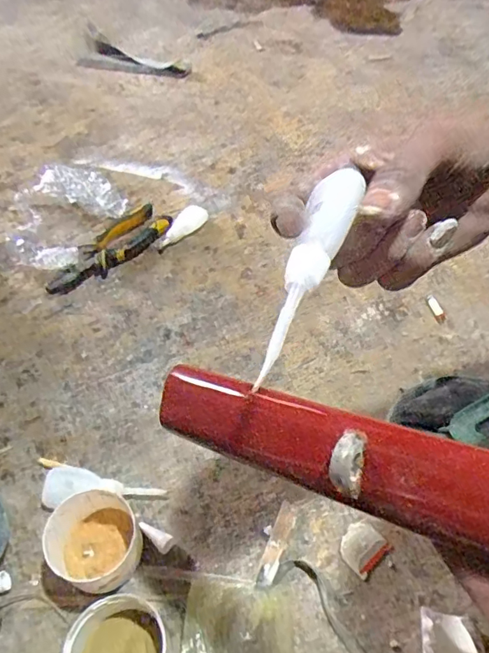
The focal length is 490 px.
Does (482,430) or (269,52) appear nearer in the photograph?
(482,430)

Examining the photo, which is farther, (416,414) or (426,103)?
(426,103)

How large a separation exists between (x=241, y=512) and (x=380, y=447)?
253 millimetres

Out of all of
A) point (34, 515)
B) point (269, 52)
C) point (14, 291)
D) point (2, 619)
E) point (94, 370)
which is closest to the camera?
point (2, 619)

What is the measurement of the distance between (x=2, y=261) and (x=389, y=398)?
0.477 meters

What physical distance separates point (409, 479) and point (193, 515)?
27.3 centimetres

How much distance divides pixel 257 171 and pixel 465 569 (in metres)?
0.640

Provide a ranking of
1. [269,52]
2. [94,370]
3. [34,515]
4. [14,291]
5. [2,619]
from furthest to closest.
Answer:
[269,52] → [14,291] → [94,370] → [34,515] → [2,619]

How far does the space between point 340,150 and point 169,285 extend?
1.275 feet

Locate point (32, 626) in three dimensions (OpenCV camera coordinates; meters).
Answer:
(-0.161, 0.227, 0.371)

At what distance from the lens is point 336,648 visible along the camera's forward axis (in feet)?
1.187

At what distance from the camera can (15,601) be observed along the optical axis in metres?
0.380

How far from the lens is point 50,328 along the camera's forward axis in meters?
0.539

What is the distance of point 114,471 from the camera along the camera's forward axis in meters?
0.443

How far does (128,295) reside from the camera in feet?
1.859

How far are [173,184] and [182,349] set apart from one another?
0.936ft

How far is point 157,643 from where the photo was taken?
13.73 inches

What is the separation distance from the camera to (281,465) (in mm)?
228

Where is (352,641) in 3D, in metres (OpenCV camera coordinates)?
(0.082, 0.237, 0.365)

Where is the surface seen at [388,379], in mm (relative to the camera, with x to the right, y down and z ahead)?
(150, 55, 503)

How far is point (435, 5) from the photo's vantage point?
1179 millimetres

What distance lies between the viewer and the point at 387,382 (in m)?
0.500
